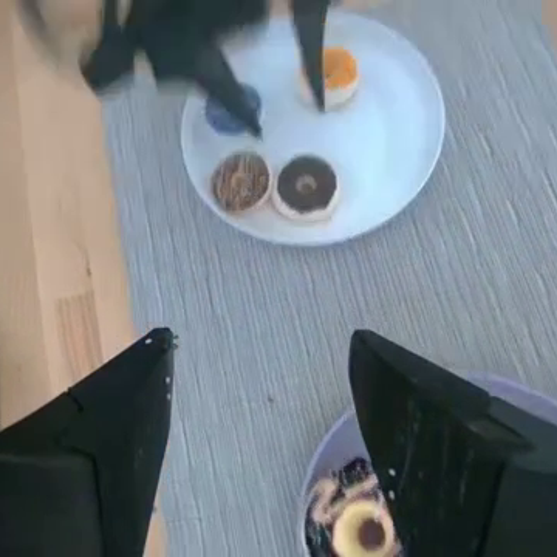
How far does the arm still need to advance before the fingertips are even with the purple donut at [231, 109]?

About 242 mm.

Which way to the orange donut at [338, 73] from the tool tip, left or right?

Right.

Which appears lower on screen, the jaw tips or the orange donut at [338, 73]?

The jaw tips.

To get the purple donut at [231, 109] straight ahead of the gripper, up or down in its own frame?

Up.

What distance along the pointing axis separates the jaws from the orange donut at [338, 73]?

About 324 mm.

